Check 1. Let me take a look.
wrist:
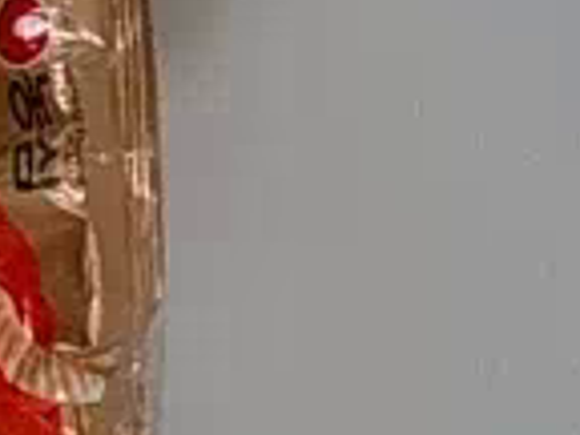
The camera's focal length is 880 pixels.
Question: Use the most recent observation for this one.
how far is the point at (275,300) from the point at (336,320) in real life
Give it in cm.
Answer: The vector from the point at (336,320) to the point at (275,300) has a length of 1.4 cm.

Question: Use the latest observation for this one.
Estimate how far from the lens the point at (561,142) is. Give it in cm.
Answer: The photo places the point at (561,142) at a depth of 18.5 cm.

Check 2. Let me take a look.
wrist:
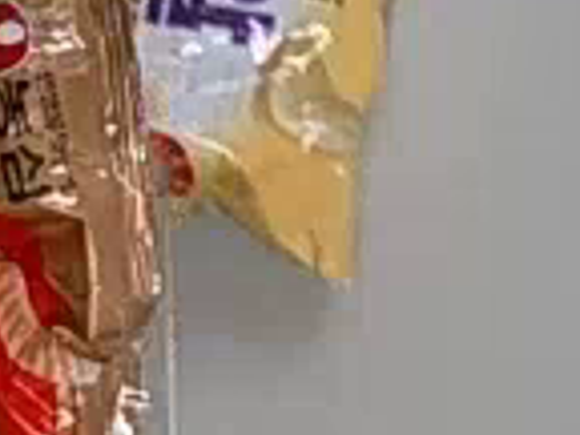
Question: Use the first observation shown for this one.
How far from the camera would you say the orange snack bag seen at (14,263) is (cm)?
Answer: Measured from the camera, the orange snack bag seen at (14,263) is 16.4 cm away.

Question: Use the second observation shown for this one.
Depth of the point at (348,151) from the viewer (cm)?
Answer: Looking through the camera, the point at (348,151) is about 36.3 cm away.

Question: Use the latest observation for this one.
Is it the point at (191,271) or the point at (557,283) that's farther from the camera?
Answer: Ranking the point at (191,271) and the point at (557,283) by depth, the farther comes out as the point at (191,271).

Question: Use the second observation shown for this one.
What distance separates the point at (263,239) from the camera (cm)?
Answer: The point at (263,239) is at a depth of 36.5 cm.

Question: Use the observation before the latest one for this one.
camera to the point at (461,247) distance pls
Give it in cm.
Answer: The point at (461,247) is at a depth of 19.0 cm.

